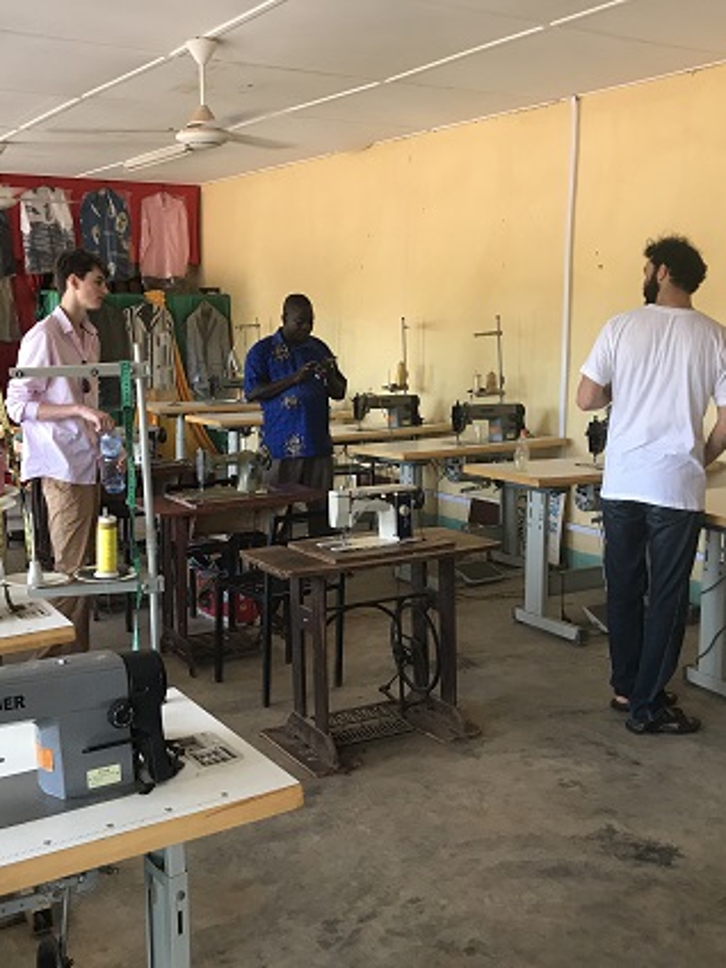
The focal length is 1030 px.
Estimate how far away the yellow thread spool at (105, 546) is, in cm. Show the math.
Edges: (107, 515), (106, 577)
Actual size: about 14.3 cm
Size in the image = sqrt((107 - 106)^2 + (577 - 515)^2) = 62 px
Depth = focal length * actual size / size in the image = 1030 * 14.3 / 62 = 237.6 cm
